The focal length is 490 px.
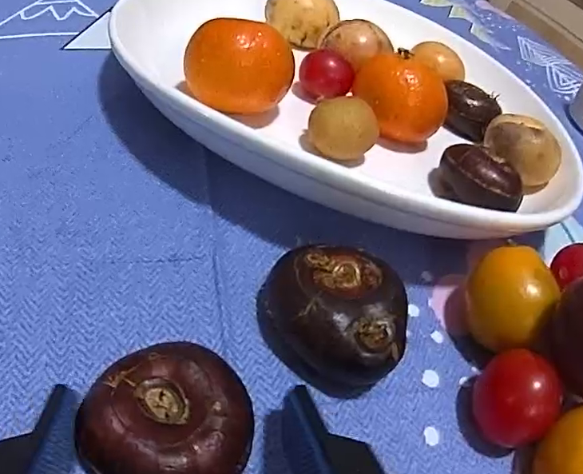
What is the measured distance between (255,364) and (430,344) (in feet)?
0.210

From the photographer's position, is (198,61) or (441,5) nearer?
(198,61)

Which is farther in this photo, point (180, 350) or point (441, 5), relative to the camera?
point (441, 5)

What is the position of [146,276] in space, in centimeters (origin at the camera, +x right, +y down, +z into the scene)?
(-4.6, 1.2, 15.0)

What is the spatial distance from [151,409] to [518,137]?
0.204 m

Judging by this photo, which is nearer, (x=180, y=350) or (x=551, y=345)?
(x=180, y=350)

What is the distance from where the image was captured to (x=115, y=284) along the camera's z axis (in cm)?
14.5

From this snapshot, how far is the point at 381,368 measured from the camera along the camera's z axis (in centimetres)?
13.2

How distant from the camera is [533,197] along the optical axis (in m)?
0.222

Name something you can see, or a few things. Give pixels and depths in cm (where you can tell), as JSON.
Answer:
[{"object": "white oval plate", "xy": [179, 14], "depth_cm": 25.7}, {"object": "dark water chestnut", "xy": [164, 426]}]

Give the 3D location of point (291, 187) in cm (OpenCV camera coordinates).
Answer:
(0.0, -1.7, 16.6)

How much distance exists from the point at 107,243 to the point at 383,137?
13.9cm

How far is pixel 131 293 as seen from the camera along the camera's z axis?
14.4 centimetres

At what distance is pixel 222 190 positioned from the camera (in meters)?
0.187

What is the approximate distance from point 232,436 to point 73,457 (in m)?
0.040

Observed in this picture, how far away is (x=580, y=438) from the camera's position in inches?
4.68

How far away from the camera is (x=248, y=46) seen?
18.6 centimetres

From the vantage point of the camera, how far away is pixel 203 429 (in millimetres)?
101
